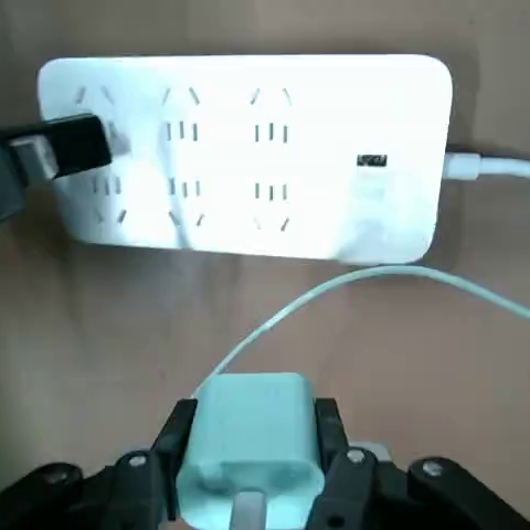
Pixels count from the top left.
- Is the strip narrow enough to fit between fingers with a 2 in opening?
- no
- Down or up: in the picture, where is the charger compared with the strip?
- down
